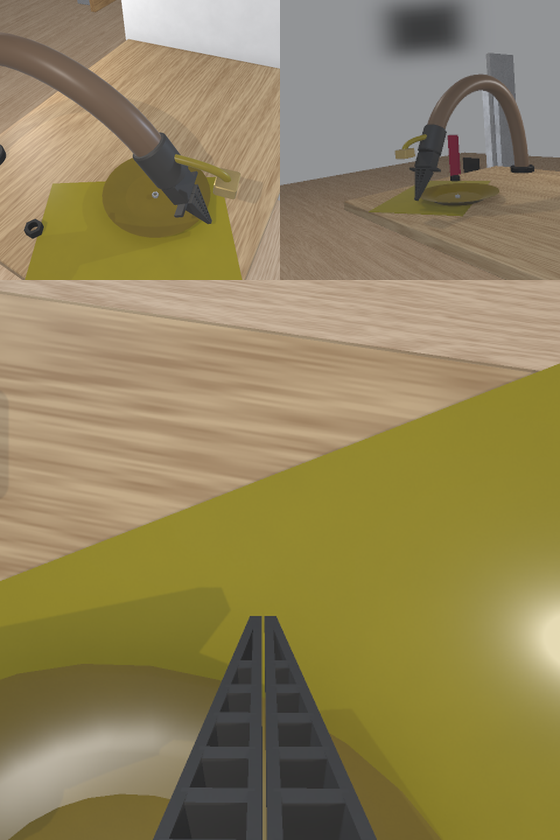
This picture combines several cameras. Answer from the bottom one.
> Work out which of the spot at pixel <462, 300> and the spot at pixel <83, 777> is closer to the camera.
spot at pixel <83, 777>
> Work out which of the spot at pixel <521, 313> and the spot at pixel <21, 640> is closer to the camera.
spot at pixel <21, 640>
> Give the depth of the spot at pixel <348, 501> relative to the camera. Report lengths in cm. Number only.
13.4
